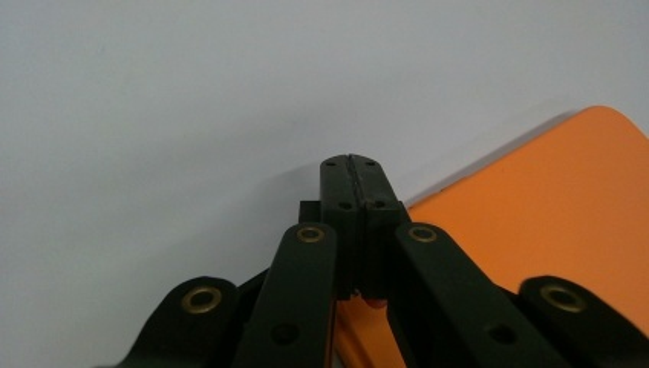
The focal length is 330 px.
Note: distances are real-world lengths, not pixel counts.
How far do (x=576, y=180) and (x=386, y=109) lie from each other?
78mm

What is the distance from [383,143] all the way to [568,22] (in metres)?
0.138

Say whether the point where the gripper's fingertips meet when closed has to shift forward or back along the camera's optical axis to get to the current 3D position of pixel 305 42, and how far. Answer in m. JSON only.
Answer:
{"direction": "forward", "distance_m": 0.028}

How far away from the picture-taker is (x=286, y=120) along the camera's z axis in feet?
0.409

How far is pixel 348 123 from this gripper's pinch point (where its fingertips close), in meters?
0.034

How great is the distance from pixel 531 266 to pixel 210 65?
0.134m

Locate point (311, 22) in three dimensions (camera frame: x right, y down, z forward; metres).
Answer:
(-0.005, -0.071, 0.145)

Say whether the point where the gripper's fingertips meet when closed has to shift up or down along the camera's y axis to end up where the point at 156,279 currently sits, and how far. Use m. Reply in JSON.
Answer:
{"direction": "down", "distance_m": 0.022}

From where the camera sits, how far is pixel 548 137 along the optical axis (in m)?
0.133

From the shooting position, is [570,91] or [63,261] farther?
[570,91]

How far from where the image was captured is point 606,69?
0.167 m

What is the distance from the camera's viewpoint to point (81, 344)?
0.088 meters

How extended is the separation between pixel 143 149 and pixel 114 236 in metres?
0.030

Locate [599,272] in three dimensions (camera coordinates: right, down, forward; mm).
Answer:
(93, 30, 110)

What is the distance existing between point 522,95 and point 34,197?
0.627ft

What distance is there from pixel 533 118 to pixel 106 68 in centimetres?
17.5

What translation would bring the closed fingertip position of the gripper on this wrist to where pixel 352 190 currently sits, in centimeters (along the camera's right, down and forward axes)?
(-0.3, -0.5, -2.7)

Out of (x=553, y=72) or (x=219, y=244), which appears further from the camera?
(x=553, y=72)

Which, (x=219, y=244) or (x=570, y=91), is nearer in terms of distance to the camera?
(x=219, y=244)

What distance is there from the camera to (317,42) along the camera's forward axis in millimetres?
141

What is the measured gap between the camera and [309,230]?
7.3 cm

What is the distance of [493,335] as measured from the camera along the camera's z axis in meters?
0.051

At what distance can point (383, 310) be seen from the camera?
0.091 metres

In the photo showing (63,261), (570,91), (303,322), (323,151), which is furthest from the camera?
(570,91)

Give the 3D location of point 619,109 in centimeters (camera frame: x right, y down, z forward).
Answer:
(14.2, -3.5, 15.8)

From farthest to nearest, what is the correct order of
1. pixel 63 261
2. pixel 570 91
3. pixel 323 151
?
pixel 570 91 > pixel 323 151 > pixel 63 261

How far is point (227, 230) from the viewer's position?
0.106m
